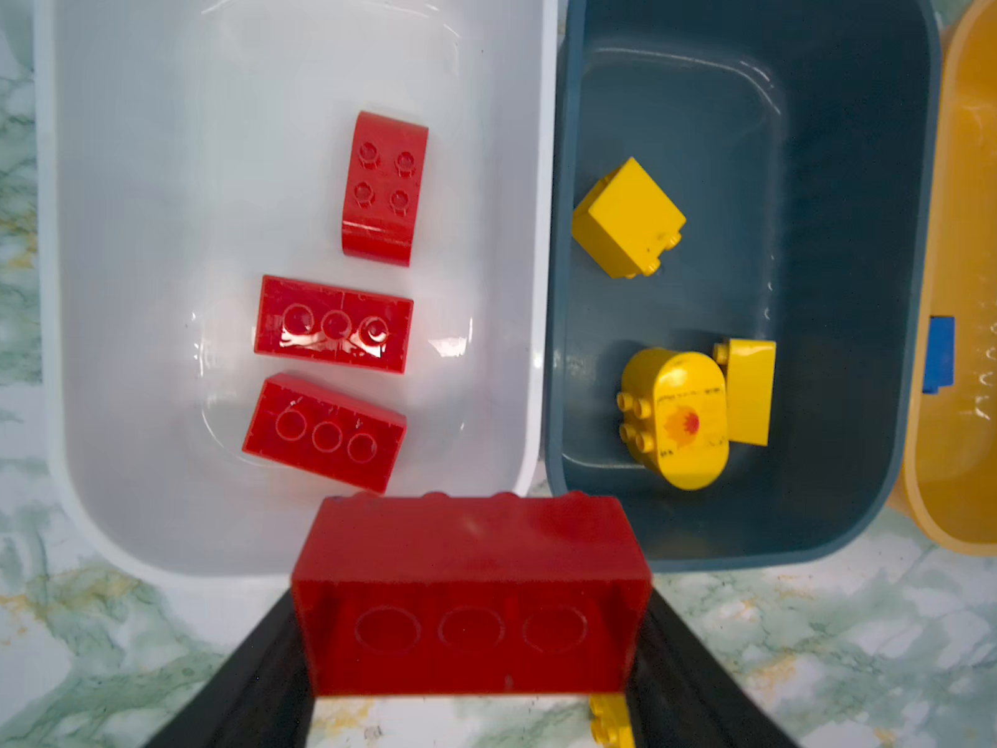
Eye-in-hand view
**Question:** To get to the white tub near (200, 102), must the red lego brick near (453, 596) move right or left in the picture?
**Answer:** Left

**Question:** Measured from the camera, is the white tub near (200, 102) closer or farther than the red lego brick near (453, 596)?
**Answer:** Farther

**Question:** With the white tub near (200, 102) as the fixed target, is the red lego brick near (453, 596) moved down or up in the image?
**Answer:** Up

